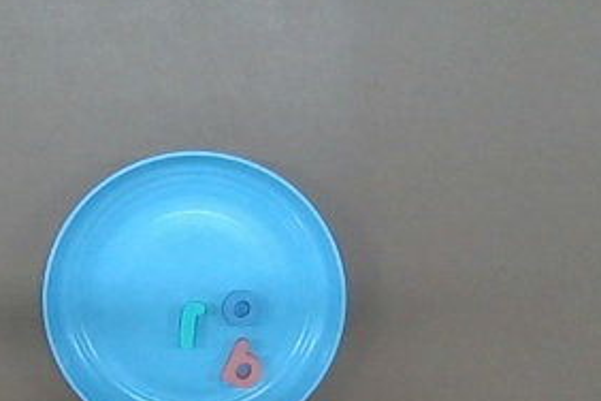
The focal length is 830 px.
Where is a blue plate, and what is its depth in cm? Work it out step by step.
Pixel: (192, 278)
Edges: (43, 299), (344, 299)
Span in pixels = 344 - 43 = 301 px
Actual span ≈ 19.7 cm
Distance from the camera = focal length * actual span / span in pixels = 830 * 19.7 / 301 = 54.3 cm
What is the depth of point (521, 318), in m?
0.57
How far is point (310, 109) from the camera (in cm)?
54.5
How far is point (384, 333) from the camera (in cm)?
57.3
